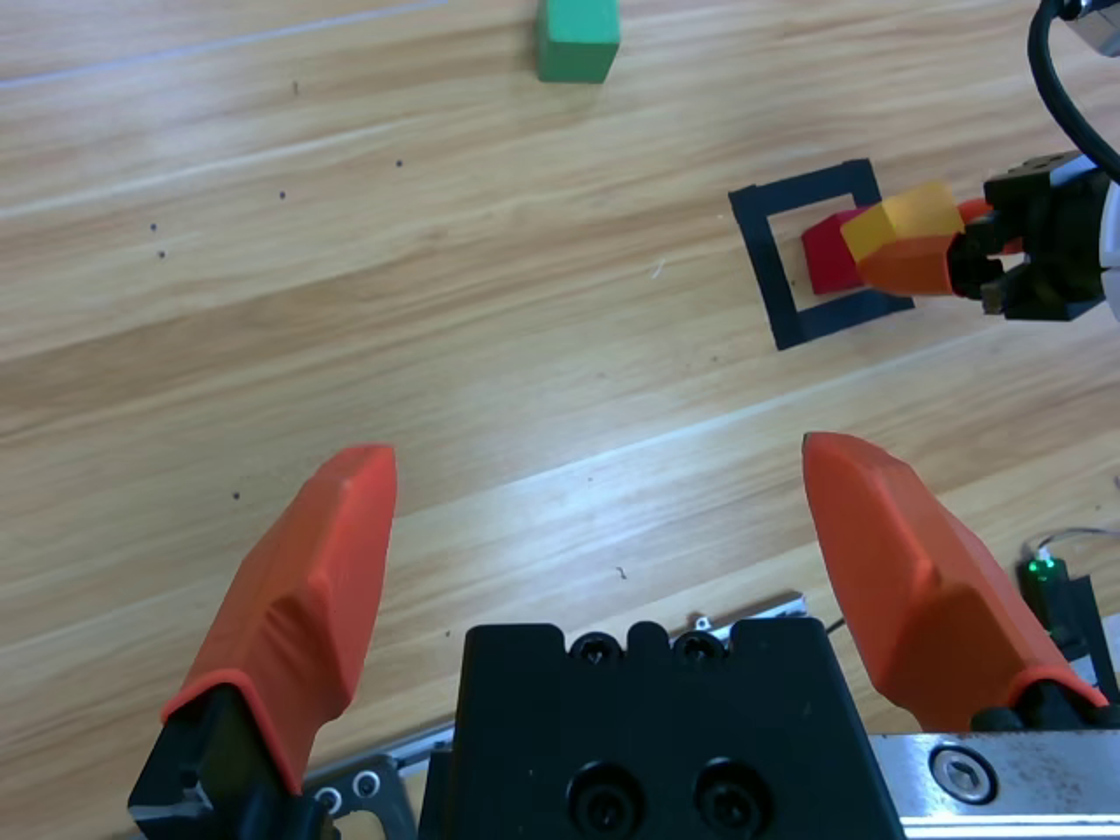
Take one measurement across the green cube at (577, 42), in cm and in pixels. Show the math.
Real size: about 4.5 cm
Edge pixels: (538, 42), (618, 42)
Apparent size = 618 - 538 = 80 px
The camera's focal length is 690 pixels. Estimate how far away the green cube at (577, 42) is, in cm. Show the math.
Distance = focal length * real size / apparent size = 690 * 4.5 / 80 = 38.8 cm
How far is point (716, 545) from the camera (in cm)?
41.1
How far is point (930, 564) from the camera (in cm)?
9.5
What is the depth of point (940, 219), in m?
0.358
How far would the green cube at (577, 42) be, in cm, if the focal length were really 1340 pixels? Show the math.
Distance = focal length * real size / apparent size = 1340 * 4.5 / 80 = 75.4 cm
